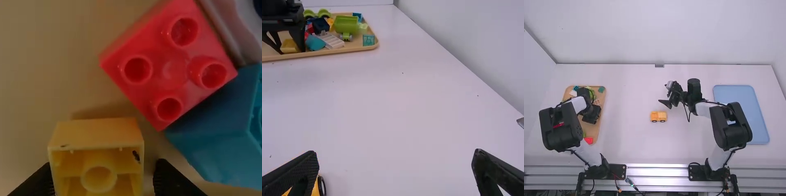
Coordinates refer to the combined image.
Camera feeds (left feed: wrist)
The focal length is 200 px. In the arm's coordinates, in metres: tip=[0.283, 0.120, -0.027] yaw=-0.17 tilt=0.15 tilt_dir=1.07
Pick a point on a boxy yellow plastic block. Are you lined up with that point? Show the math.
Boxy yellow plastic block: at (96, 132)
Where the gripper would land: (105, 171)
Offset right in the image ≈ -0.005 m
Offset up in the image ≈ 0.028 m
Image right, in the arm's axes = (cos(yaw), sin(yaw)) = (cos(-0.17), sin(-0.17)) = (0.986, -0.169)
Image up, in the arm's axes = (-sin(yaw), cos(yaw)) = (0.169, 0.986)
Move = offset right · image right + offset up · image up = -0.005 · (0.986, -0.169) + 0.028 · (0.169, 0.986) = (0.000, 0.028) m
Goal = tip + move = (0.283, 0.120) + (0.000, 0.028) = (0.283, 0.148) m
Distance to move = √(0.000² + 0.028²) = 0.028 m
Lined up (within 0.02 m)? 0.028 ≥ 0.02, so no
